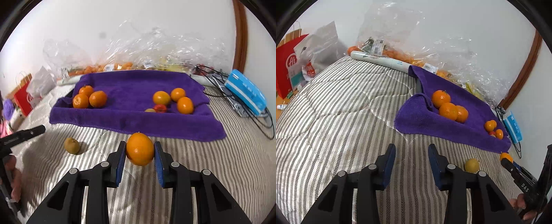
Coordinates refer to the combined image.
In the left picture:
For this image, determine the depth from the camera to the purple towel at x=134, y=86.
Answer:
~11.5 inches
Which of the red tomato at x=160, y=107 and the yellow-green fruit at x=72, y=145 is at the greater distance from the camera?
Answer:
The red tomato
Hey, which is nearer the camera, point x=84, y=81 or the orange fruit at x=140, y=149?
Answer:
The orange fruit at x=140, y=149
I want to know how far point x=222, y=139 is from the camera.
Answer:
~5.9 inches
